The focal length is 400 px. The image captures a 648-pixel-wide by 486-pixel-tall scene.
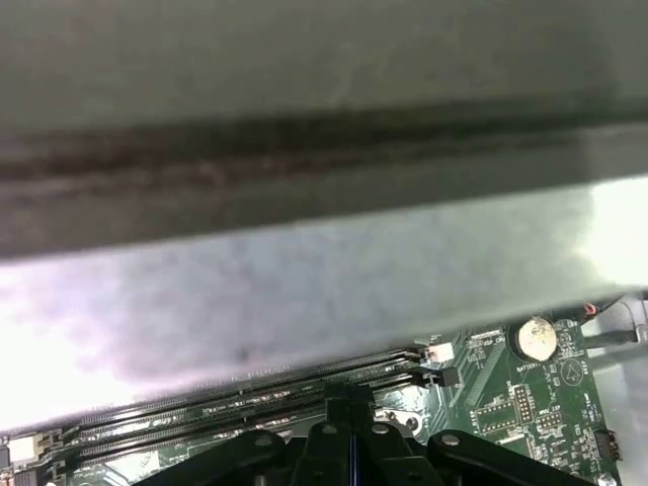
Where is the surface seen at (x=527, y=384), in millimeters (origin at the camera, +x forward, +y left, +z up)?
(185, -95, -64)

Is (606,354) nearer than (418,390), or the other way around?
(418,390)

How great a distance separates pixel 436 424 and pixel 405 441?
1.99 inches

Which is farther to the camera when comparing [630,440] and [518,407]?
[630,440]

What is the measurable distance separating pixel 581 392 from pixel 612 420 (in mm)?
37

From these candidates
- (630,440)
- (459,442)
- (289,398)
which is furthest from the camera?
(630,440)

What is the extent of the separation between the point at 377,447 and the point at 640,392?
0.581 feet

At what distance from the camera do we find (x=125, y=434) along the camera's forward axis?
0.486 feet

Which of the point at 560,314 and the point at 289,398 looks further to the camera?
the point at 560,314

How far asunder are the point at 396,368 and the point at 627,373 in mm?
140

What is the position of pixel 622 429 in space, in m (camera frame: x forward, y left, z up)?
(0.206, -0.155, -0.095)

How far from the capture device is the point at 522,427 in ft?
0.594

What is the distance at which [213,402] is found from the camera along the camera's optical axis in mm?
156

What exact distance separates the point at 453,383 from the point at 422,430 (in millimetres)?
29

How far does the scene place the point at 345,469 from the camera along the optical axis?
4.31 inches

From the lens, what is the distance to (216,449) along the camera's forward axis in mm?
122

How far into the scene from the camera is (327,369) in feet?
0.550

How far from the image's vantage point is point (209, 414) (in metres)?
0.155

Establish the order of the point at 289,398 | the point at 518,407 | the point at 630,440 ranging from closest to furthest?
the point at 289,398
the point at 518,407
the point at 630,440

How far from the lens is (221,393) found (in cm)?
15.7

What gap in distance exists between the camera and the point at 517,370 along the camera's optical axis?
0.185 meters

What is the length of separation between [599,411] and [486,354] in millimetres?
65

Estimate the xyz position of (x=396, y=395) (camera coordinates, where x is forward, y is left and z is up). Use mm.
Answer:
(171, -31, -63)
